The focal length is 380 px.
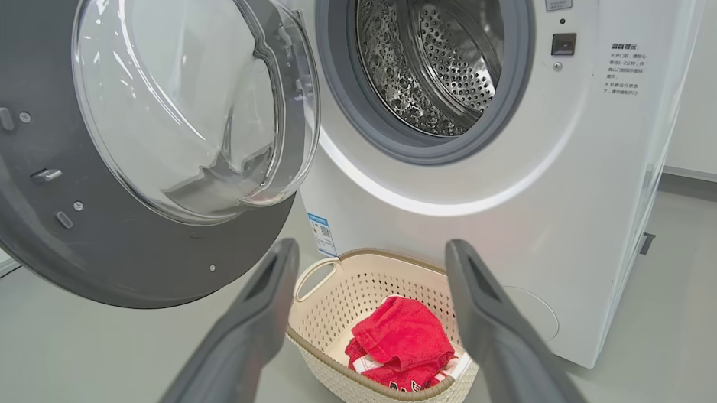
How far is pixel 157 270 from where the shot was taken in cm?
35.3

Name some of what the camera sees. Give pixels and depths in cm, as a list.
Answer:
- drum (434, 33): 53.2 cm

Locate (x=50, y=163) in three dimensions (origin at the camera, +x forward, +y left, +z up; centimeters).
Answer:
(27.3, 22.7, 2.8)

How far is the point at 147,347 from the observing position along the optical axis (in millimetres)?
704

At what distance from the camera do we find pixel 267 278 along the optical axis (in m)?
0.093

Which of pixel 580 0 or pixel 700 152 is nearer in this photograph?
pixel 580 0

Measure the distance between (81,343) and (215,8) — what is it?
750 mm

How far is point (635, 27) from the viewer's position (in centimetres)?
33.1

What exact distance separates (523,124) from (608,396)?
396 millimetres

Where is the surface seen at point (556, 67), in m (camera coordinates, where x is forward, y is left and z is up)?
(0.396, -0.202, 0.136)

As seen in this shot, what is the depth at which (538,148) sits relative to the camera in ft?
1.442

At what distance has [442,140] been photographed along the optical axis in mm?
546

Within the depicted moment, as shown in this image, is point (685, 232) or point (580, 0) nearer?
point (580, 0)

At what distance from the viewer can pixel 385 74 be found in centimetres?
57.8

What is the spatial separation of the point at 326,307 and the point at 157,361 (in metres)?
0.351

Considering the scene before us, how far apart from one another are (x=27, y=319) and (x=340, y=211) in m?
0.835

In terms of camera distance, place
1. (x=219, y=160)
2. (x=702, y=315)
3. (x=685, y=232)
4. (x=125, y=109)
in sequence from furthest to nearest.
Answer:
(x=685, y=232) > (x=702, y=315) > (x=219, y=160) > (x=125, y=109)

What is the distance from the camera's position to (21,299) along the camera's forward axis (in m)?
0.946
